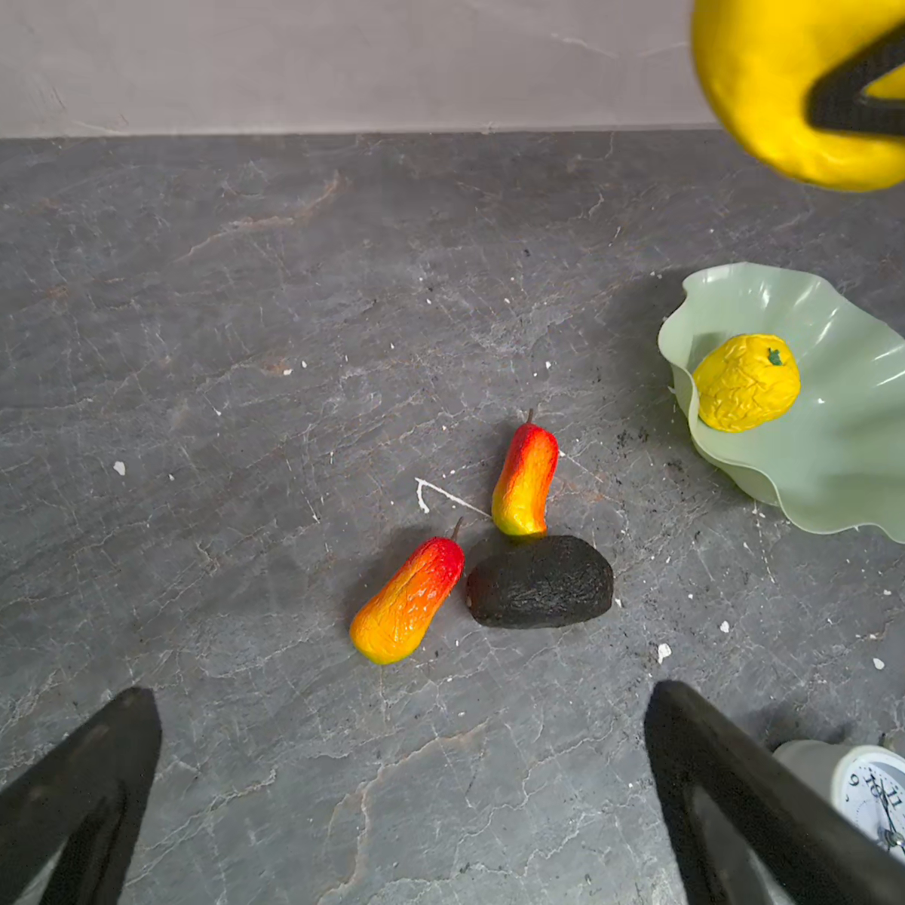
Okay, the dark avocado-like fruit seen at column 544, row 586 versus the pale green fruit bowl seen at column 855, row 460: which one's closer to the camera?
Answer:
Looks like the dark avocado-like fruit.
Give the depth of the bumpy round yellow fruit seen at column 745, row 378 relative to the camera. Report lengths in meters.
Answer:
About 0.380 meters.
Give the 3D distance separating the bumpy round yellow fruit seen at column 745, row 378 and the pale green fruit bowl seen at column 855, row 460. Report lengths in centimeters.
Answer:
approx 12.4 centimeters
